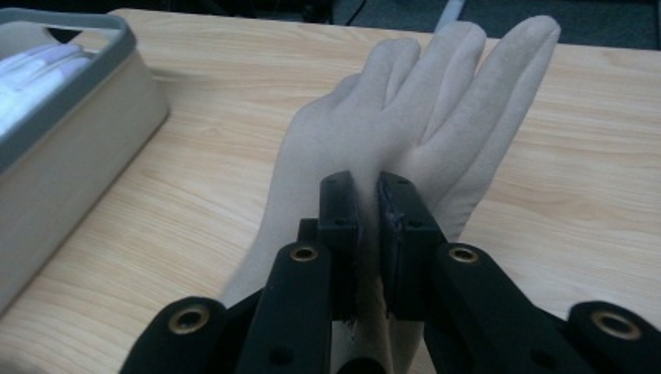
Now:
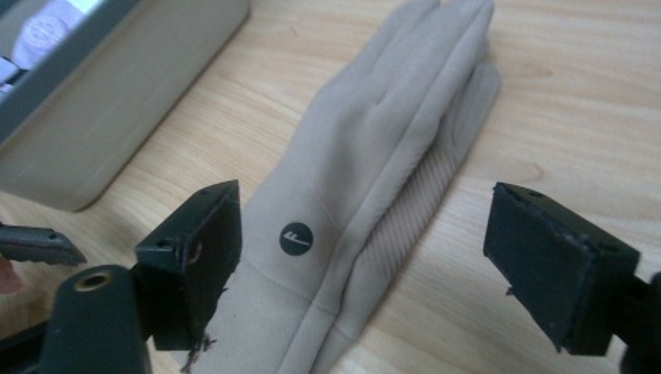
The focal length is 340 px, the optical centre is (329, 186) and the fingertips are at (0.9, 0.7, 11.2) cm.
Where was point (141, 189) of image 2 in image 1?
[57, 303]
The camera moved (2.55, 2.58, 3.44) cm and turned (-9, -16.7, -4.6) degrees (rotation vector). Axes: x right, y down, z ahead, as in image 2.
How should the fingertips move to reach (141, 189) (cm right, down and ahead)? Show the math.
Match in image 1: (57, 303)
Lens distortion: small
Without the rotation = (57, 303) rotated by (9, 16.7, 4.6) degrees = (193, 218)
Parallax in x = 193 − 141 = 52 px
Pixels from centre = 193 − 329 = -136 px
Depth = (focal length × move right − pixels from centre × move ahead) / parallax = (340 × 2.55 − (-136) × 3.44) / 52 = (867 − (-467.84)) / 52 = 1334.84 / 52 = 25.7 cm
Right of the camera = (x − centre x) × depth / focal length = (141 − 329) × 25.7 / 340 = -14.2 cm
Down from the camera = (y − centre y) × depth / focal length = (189 − 186) × 25.7 / 340 = 0.2 cm
From the fingertips = (right, down, depth) − fingertips = (-14.2, 0.2, 25.7) − (0.9, 0.7, 11.2) = (-15.1, -0.5, 14.5) cm
Would the fingertips close on that exact spot? no
